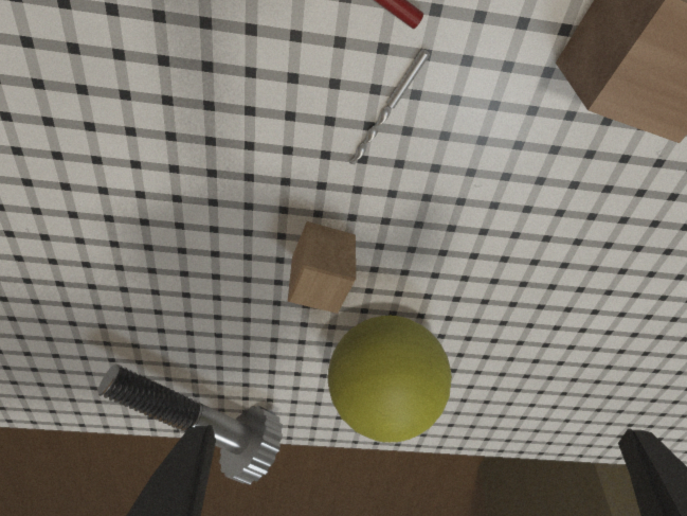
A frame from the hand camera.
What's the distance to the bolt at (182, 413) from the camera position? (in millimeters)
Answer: 326 mm
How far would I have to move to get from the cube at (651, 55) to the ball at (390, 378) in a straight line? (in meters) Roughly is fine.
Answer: 0.17 m
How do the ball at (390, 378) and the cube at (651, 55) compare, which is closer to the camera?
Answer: the cube
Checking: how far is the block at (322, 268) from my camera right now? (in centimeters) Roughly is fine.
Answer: 24 cm
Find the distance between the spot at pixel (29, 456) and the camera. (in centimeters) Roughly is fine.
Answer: 175 cm
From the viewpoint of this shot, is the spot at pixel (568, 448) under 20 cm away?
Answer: no
